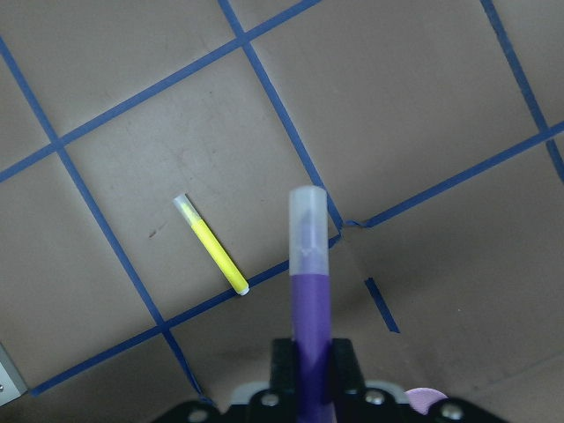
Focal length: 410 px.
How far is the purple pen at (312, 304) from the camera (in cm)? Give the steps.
True size ≈ 1.5 cm
Edge pixels: (293, 305), (330, 304)
Size in pixels = √((330 − 293)² + (305 − 304)²) = 37 px
Depth = focal length × true size / size in pixels = 410 × 1.5 / 37 = 16.6 cm
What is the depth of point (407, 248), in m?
0.456
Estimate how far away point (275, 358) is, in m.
0.141
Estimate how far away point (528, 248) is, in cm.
45.1
